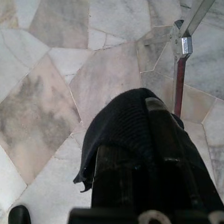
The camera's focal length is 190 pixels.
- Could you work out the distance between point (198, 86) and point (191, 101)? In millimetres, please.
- 69 millimetres
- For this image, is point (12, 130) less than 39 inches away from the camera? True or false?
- true
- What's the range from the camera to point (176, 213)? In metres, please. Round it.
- 0.06 metres
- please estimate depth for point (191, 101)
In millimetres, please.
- 701 millimetres
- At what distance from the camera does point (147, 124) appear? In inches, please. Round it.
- 3 inches
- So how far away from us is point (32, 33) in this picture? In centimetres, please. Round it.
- 83 centimetres
